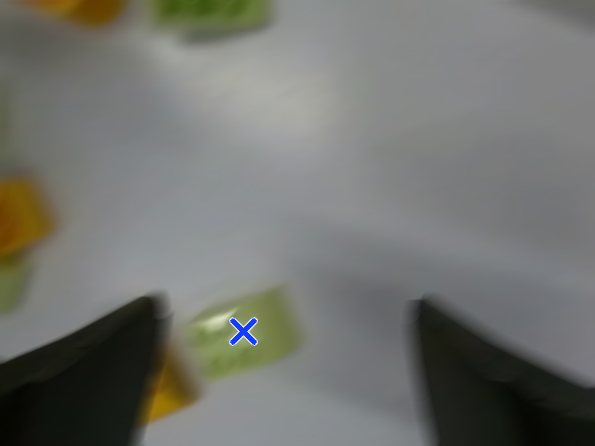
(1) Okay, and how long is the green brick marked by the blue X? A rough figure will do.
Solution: 52 mm
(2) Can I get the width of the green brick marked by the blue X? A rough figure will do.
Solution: 37 mm
